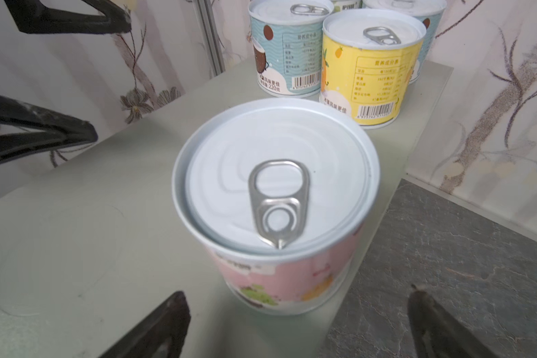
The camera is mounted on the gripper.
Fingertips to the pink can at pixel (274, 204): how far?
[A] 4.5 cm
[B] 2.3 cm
A

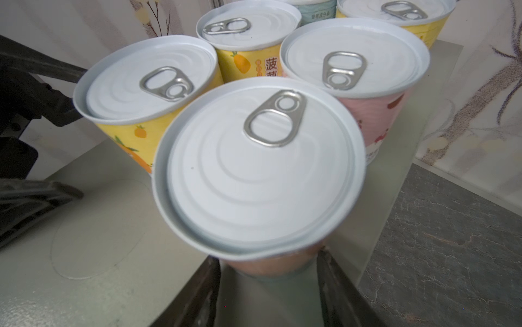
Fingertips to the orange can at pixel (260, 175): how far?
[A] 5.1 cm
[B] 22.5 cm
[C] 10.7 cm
A

